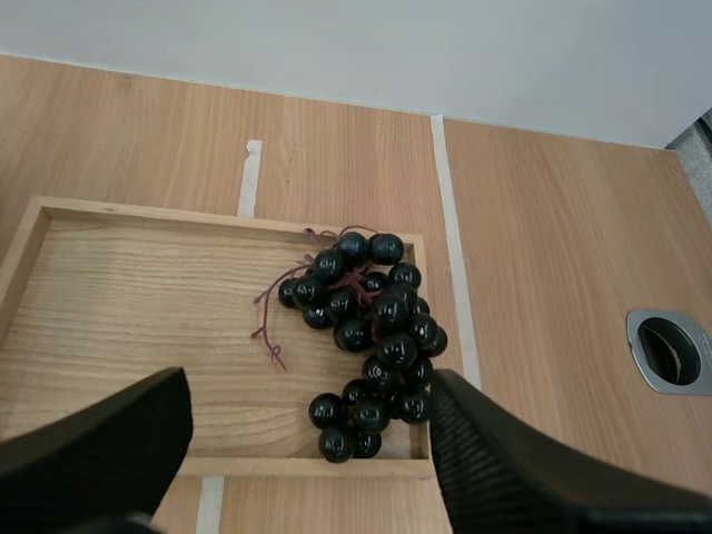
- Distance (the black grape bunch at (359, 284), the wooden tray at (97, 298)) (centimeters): 16.3
